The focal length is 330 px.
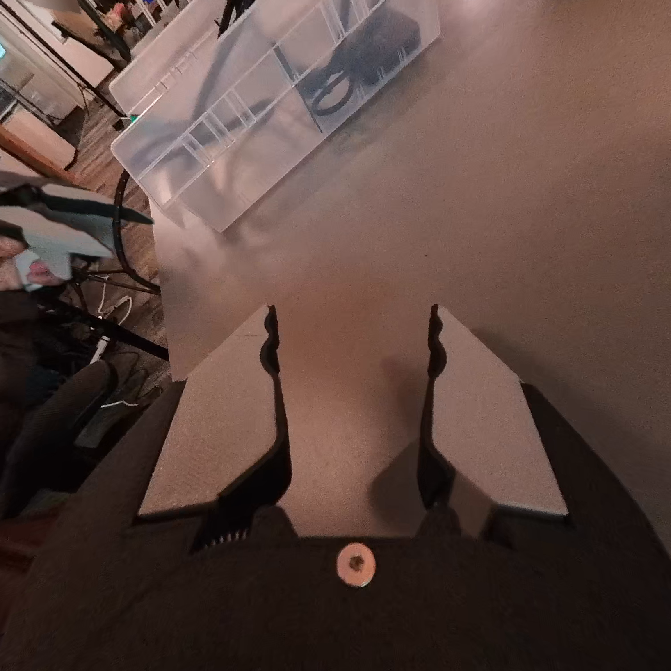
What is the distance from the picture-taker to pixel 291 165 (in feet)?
1.010

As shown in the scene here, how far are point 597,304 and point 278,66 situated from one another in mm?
268

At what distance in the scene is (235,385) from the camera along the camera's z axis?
3.57 inches

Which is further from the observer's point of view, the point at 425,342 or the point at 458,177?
the point at 458,177

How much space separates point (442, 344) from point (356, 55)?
28.2cm

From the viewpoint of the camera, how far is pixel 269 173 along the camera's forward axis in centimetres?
30.4

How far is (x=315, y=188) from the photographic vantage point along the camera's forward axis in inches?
11.04

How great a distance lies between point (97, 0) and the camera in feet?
9.521

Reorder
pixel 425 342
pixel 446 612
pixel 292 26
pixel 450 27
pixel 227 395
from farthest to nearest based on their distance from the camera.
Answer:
pixel 450 27 → pixel 292 26 → pixel 425 342 → pixel 227 395 → pixel 446 612

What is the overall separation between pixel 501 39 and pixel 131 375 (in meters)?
1.961

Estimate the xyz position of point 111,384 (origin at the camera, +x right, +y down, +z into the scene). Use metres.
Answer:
(-0.290, 0.064, 0.450)

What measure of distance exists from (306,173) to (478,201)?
167 millimetres

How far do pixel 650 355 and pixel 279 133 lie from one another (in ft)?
0.965

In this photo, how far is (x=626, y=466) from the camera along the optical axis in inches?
4.27

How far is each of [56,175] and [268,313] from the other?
548.5cm

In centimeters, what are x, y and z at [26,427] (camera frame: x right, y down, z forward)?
(-42.0, 12.7, 47.9)

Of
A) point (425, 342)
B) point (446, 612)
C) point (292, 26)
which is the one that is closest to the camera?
point (446, 612)

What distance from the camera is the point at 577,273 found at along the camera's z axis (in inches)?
5.68

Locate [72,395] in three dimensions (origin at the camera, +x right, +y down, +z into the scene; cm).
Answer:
(-35.1, 8.1, 46.6)

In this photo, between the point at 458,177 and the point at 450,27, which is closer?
the point at 458,177

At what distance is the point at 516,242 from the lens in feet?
0.545

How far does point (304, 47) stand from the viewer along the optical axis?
24.9 centimetres

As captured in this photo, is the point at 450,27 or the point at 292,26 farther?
the point at 450,27
